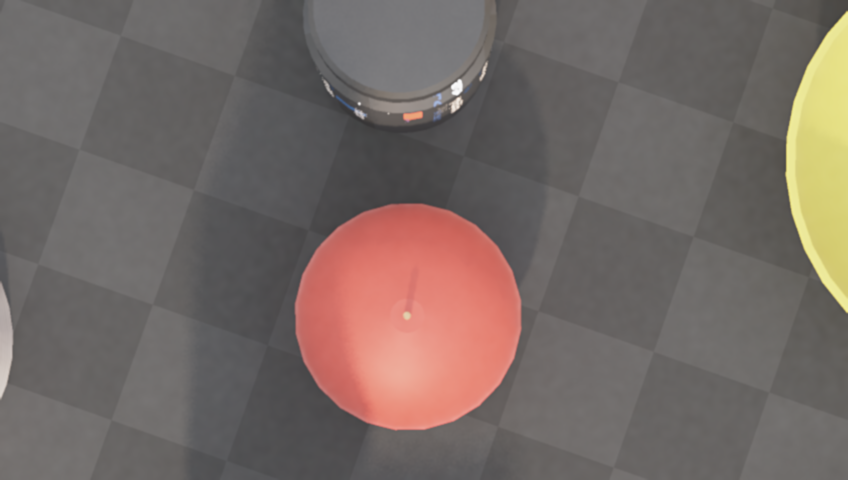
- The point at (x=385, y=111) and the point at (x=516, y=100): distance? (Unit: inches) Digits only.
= 3.6
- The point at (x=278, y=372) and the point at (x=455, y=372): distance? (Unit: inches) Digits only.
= 3.8
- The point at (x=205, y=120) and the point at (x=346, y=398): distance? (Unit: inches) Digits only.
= 5.2
